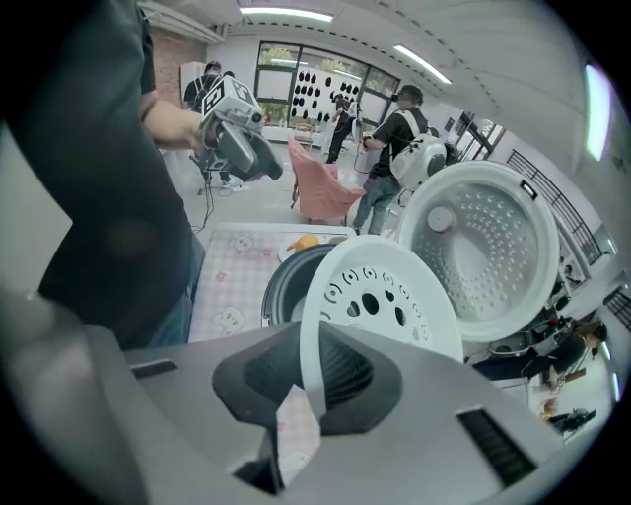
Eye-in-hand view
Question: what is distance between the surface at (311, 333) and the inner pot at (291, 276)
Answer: 0.148 m

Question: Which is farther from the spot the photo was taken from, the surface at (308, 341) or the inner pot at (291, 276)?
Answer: The inner pot at (291, 276) is farther.

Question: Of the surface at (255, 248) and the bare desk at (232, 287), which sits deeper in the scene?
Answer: The surface at (255, 248), by depth.

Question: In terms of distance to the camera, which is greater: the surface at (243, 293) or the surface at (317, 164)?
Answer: I think the surface at (317, 164).

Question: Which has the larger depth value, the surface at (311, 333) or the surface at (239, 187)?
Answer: The surface at (239, 187) is further.

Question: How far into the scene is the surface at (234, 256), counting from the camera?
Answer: 0.475 m from the camera.

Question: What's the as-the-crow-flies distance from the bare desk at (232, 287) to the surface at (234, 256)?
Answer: Approximately 0.112 m.

